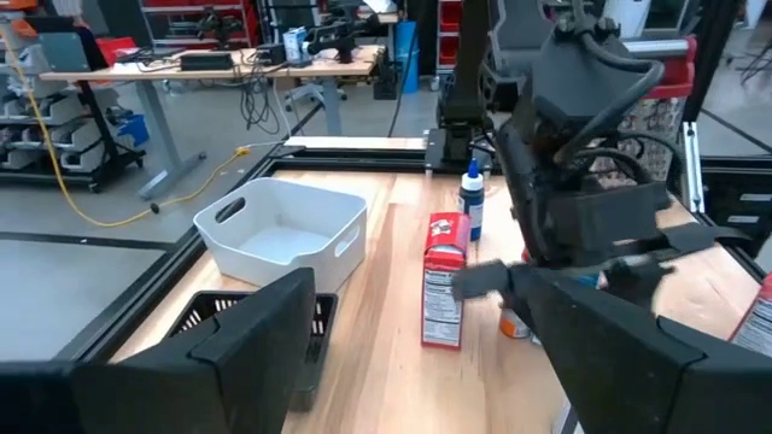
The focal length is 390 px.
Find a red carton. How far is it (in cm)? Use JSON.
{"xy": [443, 253], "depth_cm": 34.2}
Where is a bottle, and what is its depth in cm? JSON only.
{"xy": [473, 185], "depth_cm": 51.8}
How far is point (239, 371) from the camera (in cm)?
6.5
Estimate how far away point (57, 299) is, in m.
1.738
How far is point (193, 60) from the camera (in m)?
2.053
